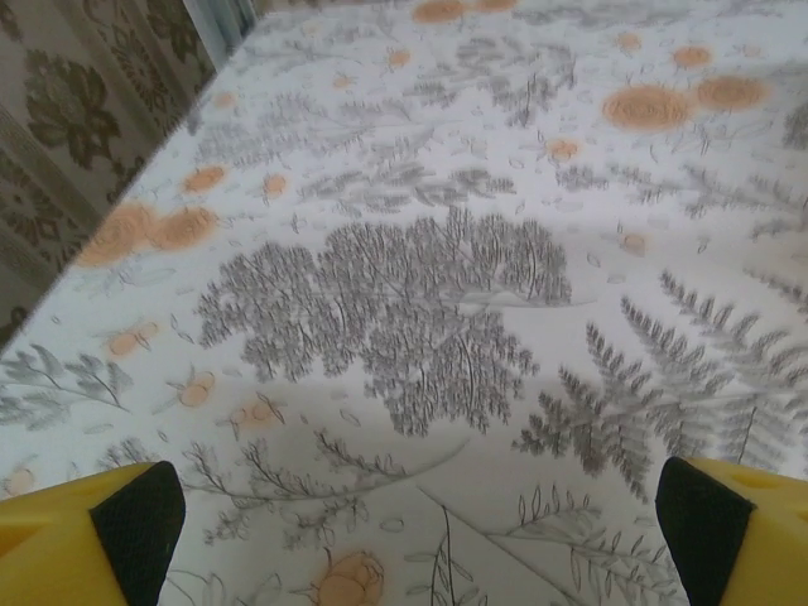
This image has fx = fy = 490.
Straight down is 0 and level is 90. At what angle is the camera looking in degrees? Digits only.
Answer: 38
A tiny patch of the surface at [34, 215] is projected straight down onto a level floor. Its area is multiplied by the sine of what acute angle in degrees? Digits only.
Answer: 2
